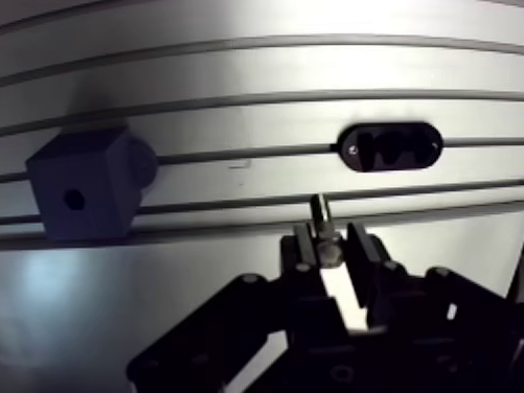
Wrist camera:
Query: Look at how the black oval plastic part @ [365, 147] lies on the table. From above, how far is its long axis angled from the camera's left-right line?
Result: About 3 deg.
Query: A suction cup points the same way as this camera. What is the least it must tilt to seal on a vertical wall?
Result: About 65 deg.
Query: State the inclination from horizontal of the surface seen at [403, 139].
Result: About 60 deg.
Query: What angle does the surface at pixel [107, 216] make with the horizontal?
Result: About 1 deg.
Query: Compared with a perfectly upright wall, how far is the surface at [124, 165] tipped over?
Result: About 3 deg.
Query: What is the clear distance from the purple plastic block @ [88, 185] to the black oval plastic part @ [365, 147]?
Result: About 16.4 centimeters.
